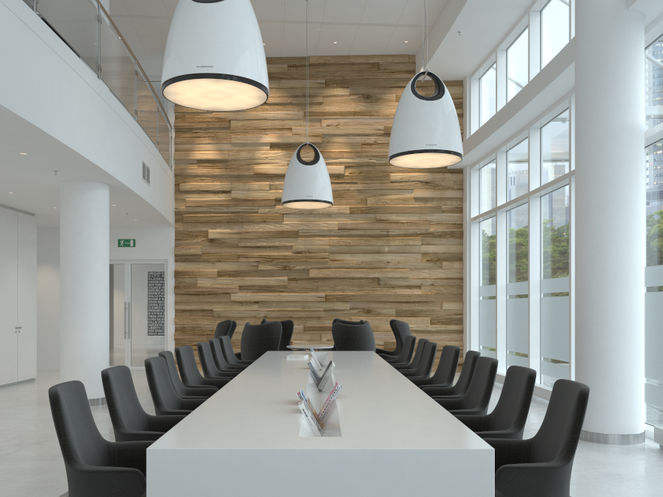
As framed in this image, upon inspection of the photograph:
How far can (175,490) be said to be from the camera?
9.10 feet

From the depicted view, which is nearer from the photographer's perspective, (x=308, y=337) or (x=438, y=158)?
(x=438, y=158)

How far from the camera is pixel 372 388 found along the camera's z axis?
495cm

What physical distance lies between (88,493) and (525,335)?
9.39 metres

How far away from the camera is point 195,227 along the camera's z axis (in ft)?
46.9

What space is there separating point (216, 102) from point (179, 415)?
273cm

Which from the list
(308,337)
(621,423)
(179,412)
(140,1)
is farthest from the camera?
(308,337)

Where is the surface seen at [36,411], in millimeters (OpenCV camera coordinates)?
(-3831, 2113, 8415)

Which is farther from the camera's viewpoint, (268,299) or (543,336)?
(268,299)

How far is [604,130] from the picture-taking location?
268 inches

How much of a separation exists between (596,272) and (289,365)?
3247 mm

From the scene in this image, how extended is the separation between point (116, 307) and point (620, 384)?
10820mm

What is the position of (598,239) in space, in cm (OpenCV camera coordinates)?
(266, -8, 673)

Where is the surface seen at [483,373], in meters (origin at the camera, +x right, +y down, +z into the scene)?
(1.14, 0.94, 4.95)

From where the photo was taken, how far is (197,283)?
14184mm

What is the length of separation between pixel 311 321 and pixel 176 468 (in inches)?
445

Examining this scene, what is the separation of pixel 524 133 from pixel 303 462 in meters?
9.44

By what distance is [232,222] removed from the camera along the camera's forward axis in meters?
14.3

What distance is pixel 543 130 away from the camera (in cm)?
1074

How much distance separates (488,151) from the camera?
1276cm

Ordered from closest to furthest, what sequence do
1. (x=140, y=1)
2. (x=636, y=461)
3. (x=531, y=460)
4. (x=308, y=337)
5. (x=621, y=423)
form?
(x=531, y=460), (x=636, y=461), (x=621, y=423), (x=140, y=1), (x=308, y=337)

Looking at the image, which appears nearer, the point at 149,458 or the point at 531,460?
the point at 149,458

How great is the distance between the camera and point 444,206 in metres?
14.2
